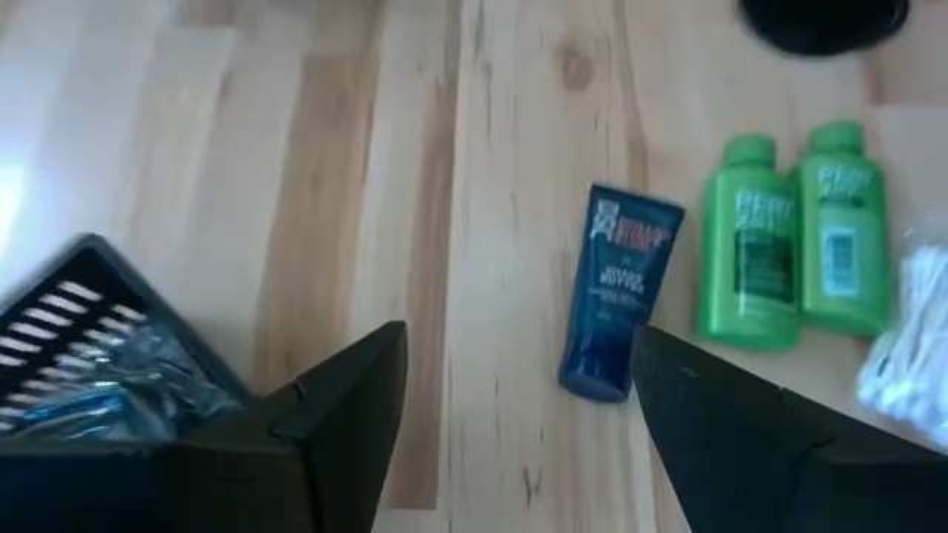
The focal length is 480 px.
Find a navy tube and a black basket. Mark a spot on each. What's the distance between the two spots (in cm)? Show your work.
Navy tube: at (619, 289), depth ≈ 20.1 cm
Black basket: at (89, 356), depth ≈ 19.1 cm
Offset across the image ≈ 21.8 cm
Depth offset = 20.1 - 19.1 = 1.0 cm
Straight-line distance = √(offset across the image² + depth offset²) = √(21.8² + 1.0²) = 21.8 cm
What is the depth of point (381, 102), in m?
0.260
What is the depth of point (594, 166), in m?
0.246
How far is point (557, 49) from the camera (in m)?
0.272
